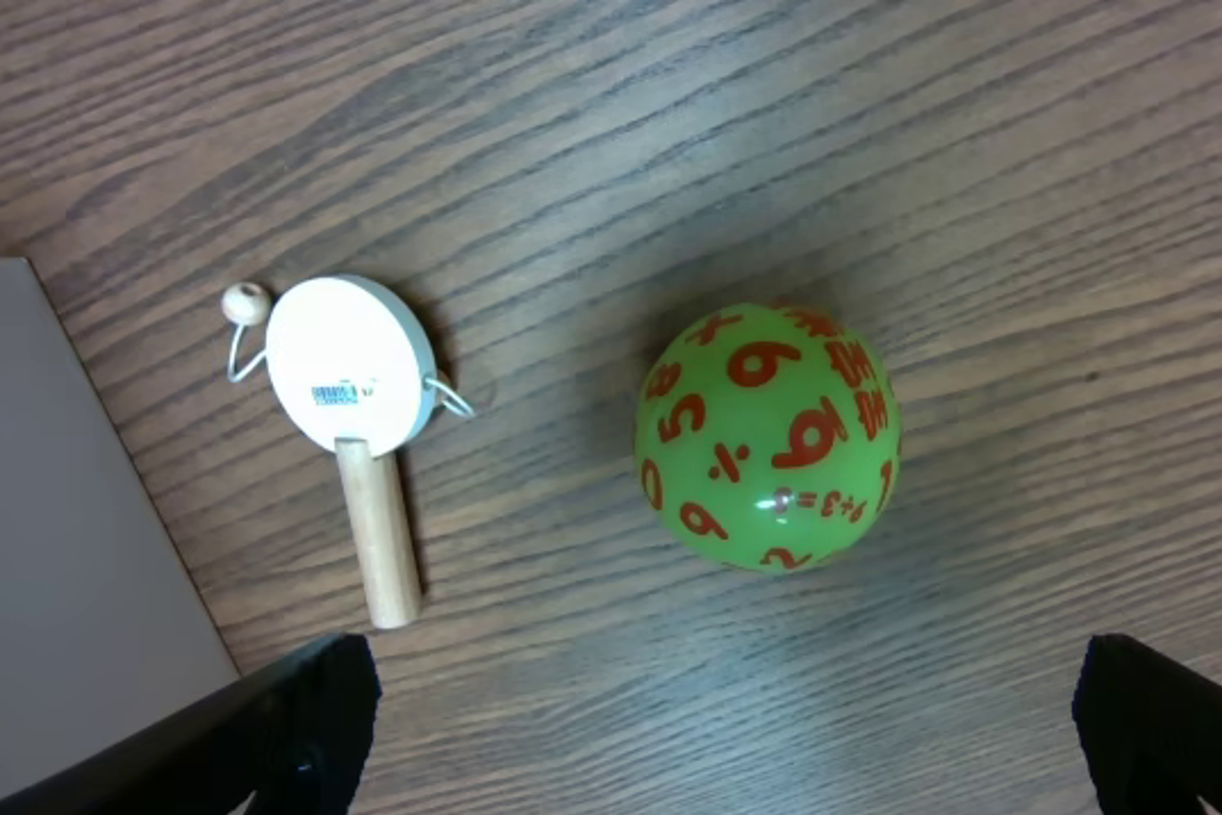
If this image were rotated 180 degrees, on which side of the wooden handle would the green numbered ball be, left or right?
left
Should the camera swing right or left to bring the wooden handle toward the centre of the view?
left
